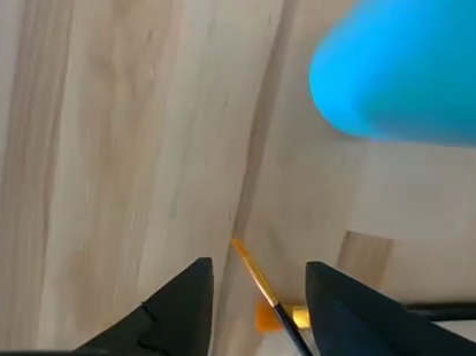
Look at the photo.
The separation between the fingertips and the orange-tipped brush near (271,312) measures 7cm.
